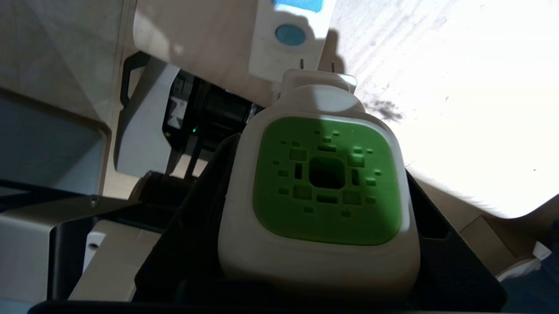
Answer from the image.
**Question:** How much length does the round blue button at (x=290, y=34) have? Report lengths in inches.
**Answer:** close to 0.9 inches

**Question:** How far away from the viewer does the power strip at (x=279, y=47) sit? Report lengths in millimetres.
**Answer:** It's 222 millimetres away.

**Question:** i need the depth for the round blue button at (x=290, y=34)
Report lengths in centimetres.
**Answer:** Approximately 21.6 centimetres.

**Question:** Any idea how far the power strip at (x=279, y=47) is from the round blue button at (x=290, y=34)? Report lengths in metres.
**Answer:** approx 0.013 metres

